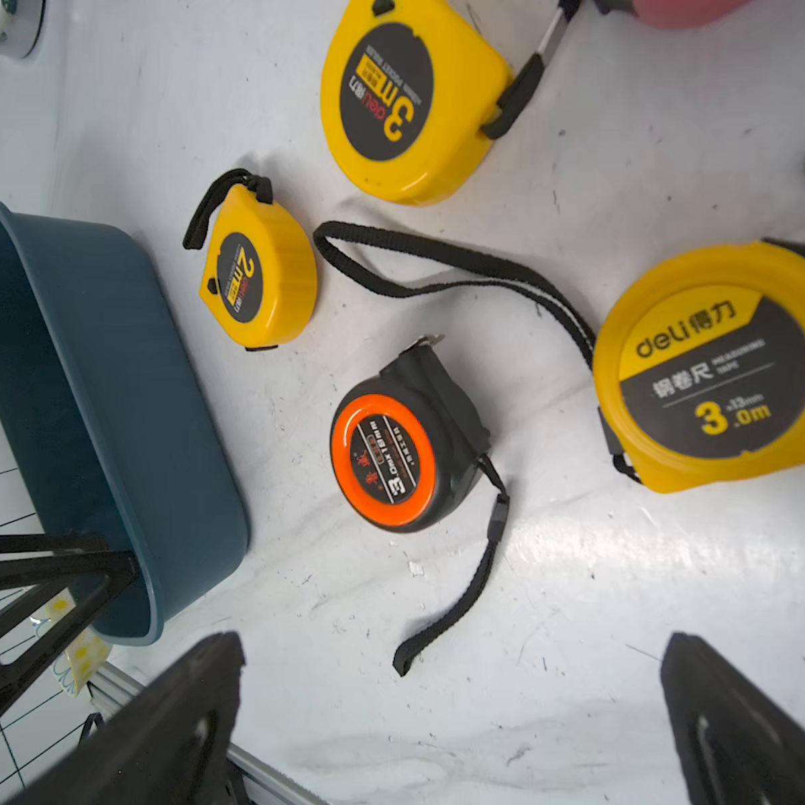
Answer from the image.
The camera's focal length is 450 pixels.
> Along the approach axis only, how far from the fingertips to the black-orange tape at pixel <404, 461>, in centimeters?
6.7 centimeters
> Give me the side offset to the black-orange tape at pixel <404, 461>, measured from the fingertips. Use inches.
Left: 0.7 inches
